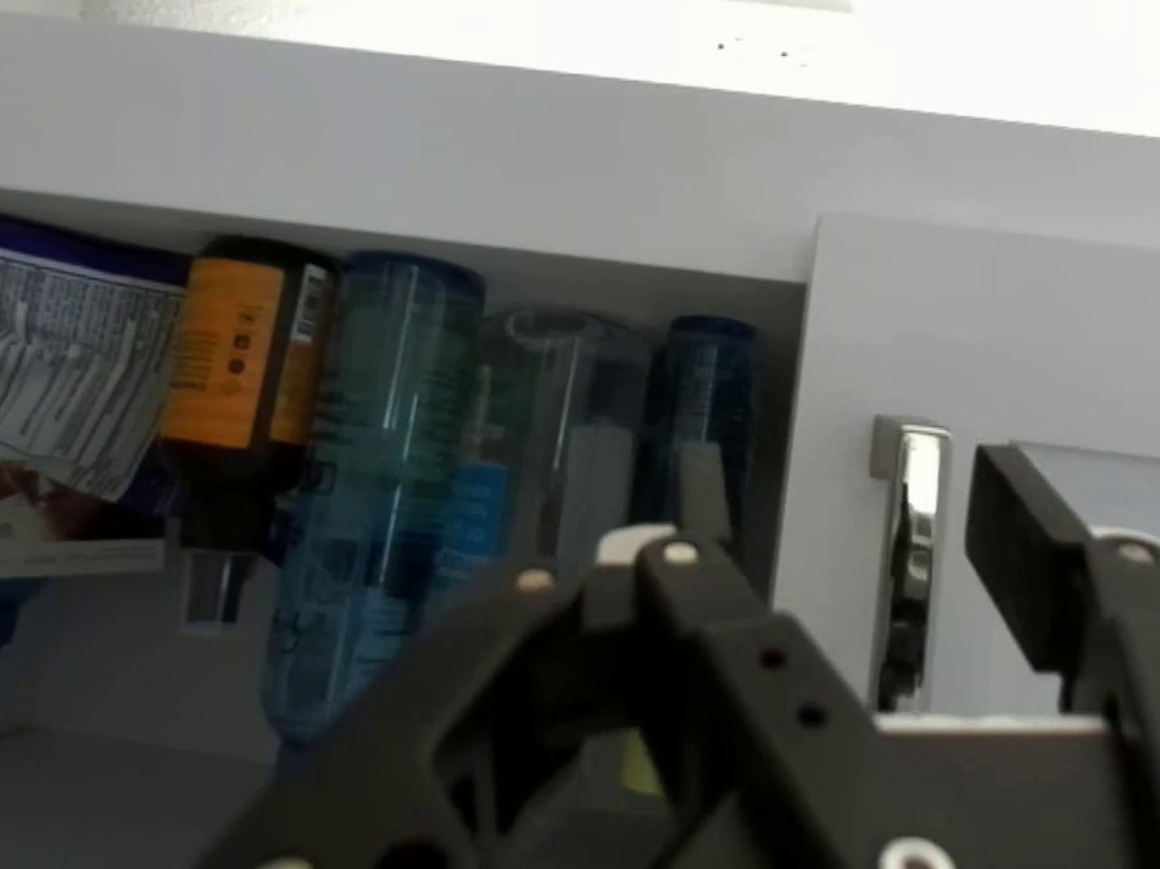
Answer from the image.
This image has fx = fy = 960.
Ignore everything else; how wide is the orange label at 234,289, in m? A rough figure will do. Number only.
0.03

Length of the orange label at 234,289 (longest side), in m? A rough figure will do. Number only.
0.06

What's the range from the camera to the small blue bottle at 368,520, in m? A rough figure will do. Number only.
0.30

What's the range from the camera to the shiny handle, in m? A rough figure will do. Number only.
0.22

